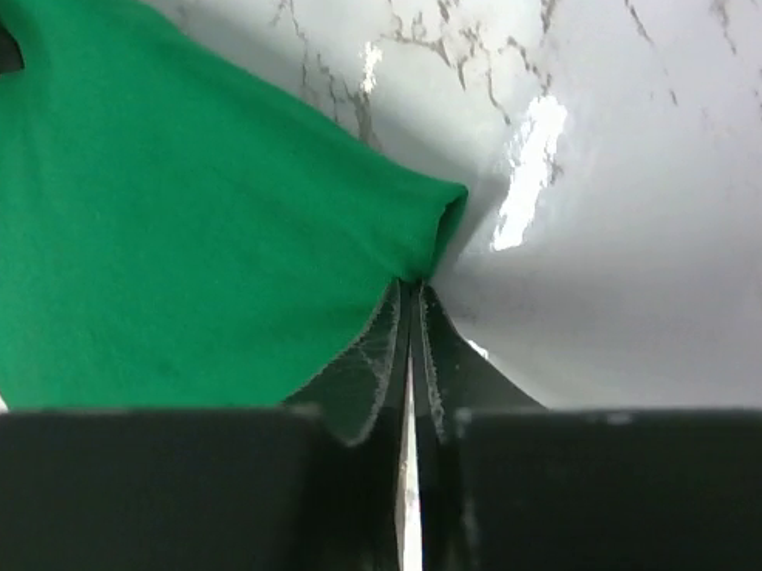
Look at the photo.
Q: lateral offset of the green cloth at pixel column 169, row 237 from the end effector's fingertips. Use inches. Tell me briefly.
Answer:
Roughly 3.0 inches left.
